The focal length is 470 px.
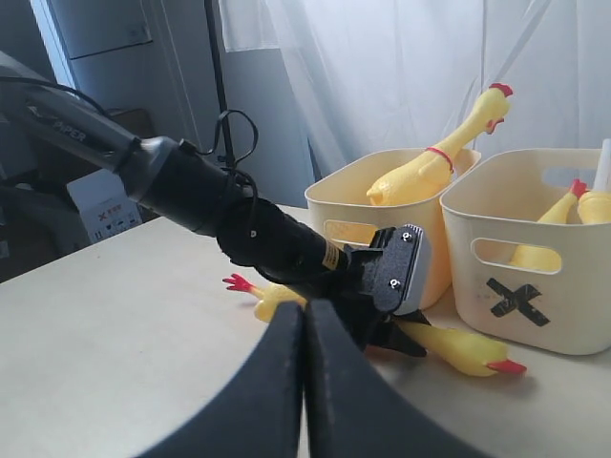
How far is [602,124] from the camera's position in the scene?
2.267ft

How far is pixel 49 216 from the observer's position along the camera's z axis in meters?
1.93

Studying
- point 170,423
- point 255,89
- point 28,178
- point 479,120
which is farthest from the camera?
point 28,178

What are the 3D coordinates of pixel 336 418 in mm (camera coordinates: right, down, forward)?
(5, 30, 68)

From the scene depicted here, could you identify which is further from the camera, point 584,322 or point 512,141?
point 512,141

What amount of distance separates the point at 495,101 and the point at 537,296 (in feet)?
0.98

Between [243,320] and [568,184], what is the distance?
460 millimetres

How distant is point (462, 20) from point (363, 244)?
17.93 inches

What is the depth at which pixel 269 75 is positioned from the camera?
1.37 metres

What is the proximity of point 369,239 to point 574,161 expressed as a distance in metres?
0.28

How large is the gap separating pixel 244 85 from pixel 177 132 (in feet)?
2.26

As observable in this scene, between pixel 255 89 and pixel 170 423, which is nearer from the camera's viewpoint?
pixel 170 423

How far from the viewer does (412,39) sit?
85.9 centimetres

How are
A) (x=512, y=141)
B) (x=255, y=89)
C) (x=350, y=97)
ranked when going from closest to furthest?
1. (x=512, y=141)
2. (x=350, y=97)
3. (x=255, y=89)

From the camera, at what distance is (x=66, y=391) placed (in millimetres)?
532

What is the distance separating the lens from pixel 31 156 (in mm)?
2132

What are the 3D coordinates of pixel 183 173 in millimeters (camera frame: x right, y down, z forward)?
(-95, -28, 374)

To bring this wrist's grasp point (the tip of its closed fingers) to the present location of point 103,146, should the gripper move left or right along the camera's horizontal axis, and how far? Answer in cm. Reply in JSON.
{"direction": "left", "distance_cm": 15.7}

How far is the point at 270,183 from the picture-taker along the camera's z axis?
1554 mm

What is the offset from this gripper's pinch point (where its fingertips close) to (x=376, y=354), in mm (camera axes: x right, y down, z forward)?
(78, 123, 383)

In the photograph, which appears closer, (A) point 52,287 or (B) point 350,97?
(A) point 52,287

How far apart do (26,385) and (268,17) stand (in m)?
0.95

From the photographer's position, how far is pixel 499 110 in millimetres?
637

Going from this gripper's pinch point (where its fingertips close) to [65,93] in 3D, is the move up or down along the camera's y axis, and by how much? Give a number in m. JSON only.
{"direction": "up", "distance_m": 0.122}

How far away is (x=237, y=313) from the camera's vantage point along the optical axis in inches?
24.66

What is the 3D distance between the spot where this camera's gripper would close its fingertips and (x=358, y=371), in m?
0.04

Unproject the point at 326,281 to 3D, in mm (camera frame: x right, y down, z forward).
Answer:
(20, 65, 423)
